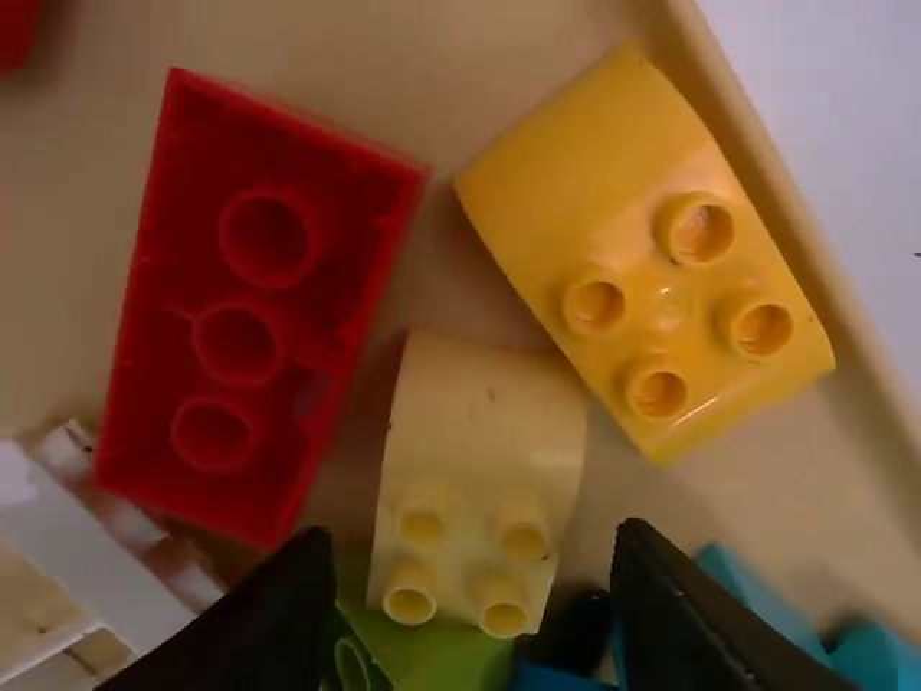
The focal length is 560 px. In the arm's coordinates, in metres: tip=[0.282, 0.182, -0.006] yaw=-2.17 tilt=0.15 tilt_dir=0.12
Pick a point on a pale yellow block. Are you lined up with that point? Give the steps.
Pale yellow block: pixel (482, 411)
Going straight down, the gripper lands at: (476, 548)
Gap right in the image ≈ 0.001 m
Gap up in the image ≈ 0.025 m
Image right, in the arm's axes = (cos(yaw), sin(yaw)) = (cos(-2.17), sin(-2.17)) = (-0.564, -0.826)
Image up, in the arm's axes = (-sin(yaw), cos(yaw)) = (0.826, -0.564)
Move = gap right × image right + gap up × image up = 0.001 × (-0.564, -0.826) + 0.025 × (0.826, -0.564) = (0.020, -0.015) m
New position = tip + move = (0.282, 0.182) + (0.020, -0.015) = (0.302, 0.167) m
Length of the move = √(0.020² + (-0.015)²) = 0.025 m
Lined up (within 0.02 m)? 0.025 ≥ 0.02, so no
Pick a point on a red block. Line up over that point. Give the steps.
Red block: pixel (338, 202)
Going straight down, the gripper lands at: (476, 548)
Gap right in the image ≈ -0.019 m
Gap up in the image ≈ 0.057 m
Image right, in the arm's axes = (cos(yaw), sin(yaw)) = (cos(-2.17), sin(-2.17)) = (-0.564, -0.826)
Image up, in the arm's axes = (-sin(yaw), cos(yaw)) = (0.826, -0.564)
Move = gap right × image right + gap up × image up = -0.019 × (-0.564, -0.826) + 0.057 × (0.826, -0.564) = (0.058, -0.016) m
New position = tip + move = (0.282, 0.182) + (0.058, -0.016) = (0.340, 0.166) m
Length of the move = √(0.058² + (-0.016)²) = 0.060 m
Lined up already (within 0.02 m)? 0.060 ≥ 0.02, so no
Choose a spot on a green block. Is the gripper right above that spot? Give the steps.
Green block: pixel (433, 655)
Going straight down, the gripper lands at: (476, 548)
Gap right in the image ≈ -0.008 m
Gap up in the image ≈ -0.021 m
Image right, in the arm's axes = (cos(yaw), sin(yaw)) = (cos(-2.17), sin(-2.17)) = (-0.564, -0.826)
Image up, in the arm's axes = (-sin(yaw), cos(yaw)) = (0.826, -0.564)
Move = gap right × image right + gap up × image up = -0.008 × (-0.564, -0.826) + (-0.021) × (0.826, -0.564) = (-0.013, 0.018) m
New position = tip + move = (0.282, 0.182) + (-0.013, 0.018) = (0.269, 0.200) m
Length of the move = √((-0.013)² + 0.018²) = 0.022 m
Lined up (within 0.02 m)? 0.022 ≥ 0.02, so no
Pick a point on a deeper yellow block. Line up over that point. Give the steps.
Deeper yellow block: pixel (648, 245)
Going straight down, the gripper lands at: (476, 548)
Gap right in the image ≈ 0.024 m
Gap up in the image ≈ 0.052 m
Image right, in the arm's axes = (cos(yaw), sin(yaw)) = (cos(-2.17), sin(-2.17)) = (-0.564, -0.826)
Image up, in the arm's axes = (-sin(yaw), cos(yaw)) = (0.826, -0.564)
Move = gap right × image right + gap up × image up = 0.024 × (-0.564, -0.826) + 0.052 × (0.826, -0.564) = (0.029, -0.049) m
New position = tip + move = (0.282, 0.182) + (0.029, -0.049) = (0.311, 0.133) m
Length of the move = √(0.029² + (-0.049)²) = 0.057 m
Lined up already (within 0.02 m)? 0.057 ≥ 0.02, so no
